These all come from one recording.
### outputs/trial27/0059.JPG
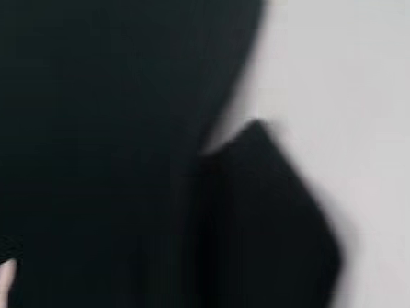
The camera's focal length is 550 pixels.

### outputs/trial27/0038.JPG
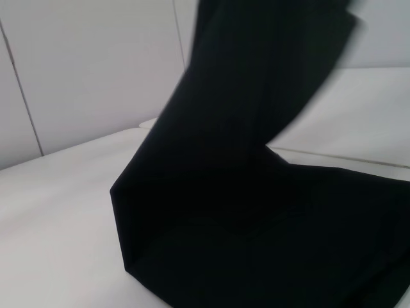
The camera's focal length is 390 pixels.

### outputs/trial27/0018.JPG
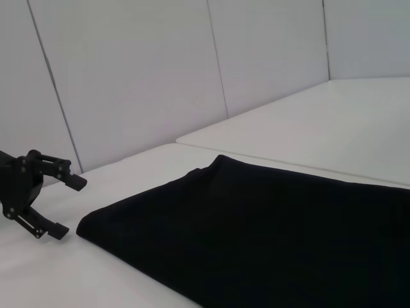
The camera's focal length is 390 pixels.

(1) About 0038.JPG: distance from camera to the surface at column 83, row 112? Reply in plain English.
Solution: The image puts the surface at column 83, row 112 at a depth of 32.2 in.
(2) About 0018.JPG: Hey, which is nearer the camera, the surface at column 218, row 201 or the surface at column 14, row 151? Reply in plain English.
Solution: Out of the surface at column 218, row 201 and the surface at column 14, row 151, closest to the camera is the surface at column 218, row 201.
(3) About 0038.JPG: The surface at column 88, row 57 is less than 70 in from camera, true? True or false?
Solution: True
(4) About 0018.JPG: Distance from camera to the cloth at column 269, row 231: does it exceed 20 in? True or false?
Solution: False
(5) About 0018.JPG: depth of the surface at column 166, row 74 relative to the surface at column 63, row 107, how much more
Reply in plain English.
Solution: The extra depth of the surface at column 166, row 74 over the surface at column 63, row 107 is 4.6 in.
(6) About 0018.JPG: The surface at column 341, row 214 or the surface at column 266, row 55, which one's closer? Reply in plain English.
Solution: Between the surface at column 341, row 214 and the surface at column 266, row 55, the nearer to the camera turns out to be the surface at column 341, row 214.
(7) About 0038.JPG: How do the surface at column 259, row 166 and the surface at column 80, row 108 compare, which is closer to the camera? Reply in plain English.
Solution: From the camera's viewpoint, the closer of the surface at column 259, row 166 and the surface at column 80, row 108 is the surface at column 259, row 166.
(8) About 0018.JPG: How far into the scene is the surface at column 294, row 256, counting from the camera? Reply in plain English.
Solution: Seen from the camera, the surface at column 294, row 256 lies at a depth of 14.1 in.
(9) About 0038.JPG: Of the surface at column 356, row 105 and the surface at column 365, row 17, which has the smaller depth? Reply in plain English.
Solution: From the camera's viewpoint, the closer of the surface at column 356, row 105 and the surface at column 365, row 17 is the surface at column 356, row 105.
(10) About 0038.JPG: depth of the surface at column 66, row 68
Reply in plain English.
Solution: The distance from the camera to the surface at column 66, row 68 is 30.7 in.
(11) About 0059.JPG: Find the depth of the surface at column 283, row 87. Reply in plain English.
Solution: From the lens, the surface at column 283, row 87 is about 12.8 in away.
